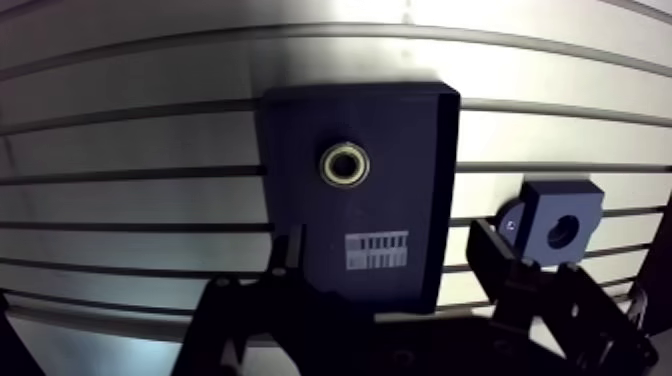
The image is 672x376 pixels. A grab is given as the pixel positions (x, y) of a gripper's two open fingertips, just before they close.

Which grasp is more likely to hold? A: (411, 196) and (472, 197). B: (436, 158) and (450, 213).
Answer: A

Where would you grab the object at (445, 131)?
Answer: [[412, 188], [473, 186]]

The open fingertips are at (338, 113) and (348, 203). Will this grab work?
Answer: Yes

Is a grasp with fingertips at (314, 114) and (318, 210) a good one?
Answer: No

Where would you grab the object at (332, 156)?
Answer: [[306, 168], [381, 152]]

